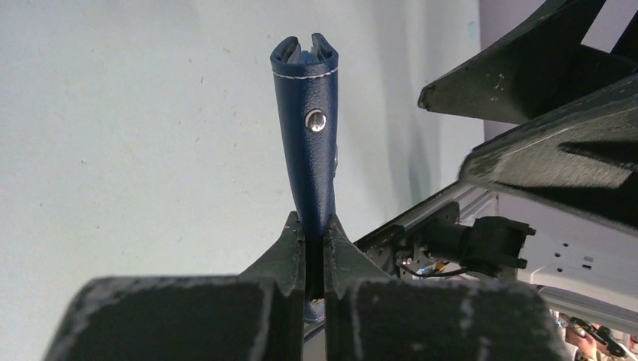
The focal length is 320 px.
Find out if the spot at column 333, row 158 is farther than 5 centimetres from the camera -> Yes
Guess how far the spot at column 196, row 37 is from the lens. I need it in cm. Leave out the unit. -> 27.2
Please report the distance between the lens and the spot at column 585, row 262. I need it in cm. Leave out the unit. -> 38.2
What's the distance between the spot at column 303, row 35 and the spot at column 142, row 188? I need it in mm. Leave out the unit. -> 223
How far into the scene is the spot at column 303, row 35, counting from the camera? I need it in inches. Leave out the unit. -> 13.6
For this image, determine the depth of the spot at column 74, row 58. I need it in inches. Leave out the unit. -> 8.6
